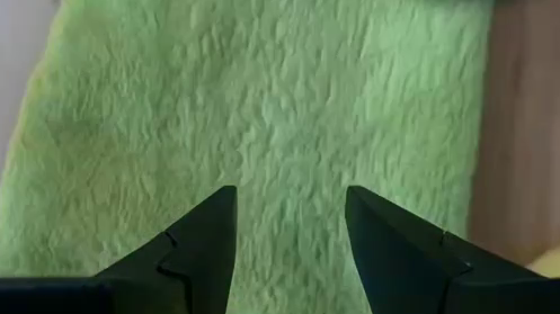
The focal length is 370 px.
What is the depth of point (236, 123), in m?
0.128
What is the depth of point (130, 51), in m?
0.129
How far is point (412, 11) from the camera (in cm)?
13.3
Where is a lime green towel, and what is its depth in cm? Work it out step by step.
Pixel: (257, 68)
Opposite edges: (33, 73), (470, 181)
Size in the image = sqrt((470 - 33)**2 + (181 - 73)**2) = 450 px
Physical size ~ 16.0 cm
Depth = focal length * physical size / size in the image = 370 * 16.0 / 450 = 13.2 cm
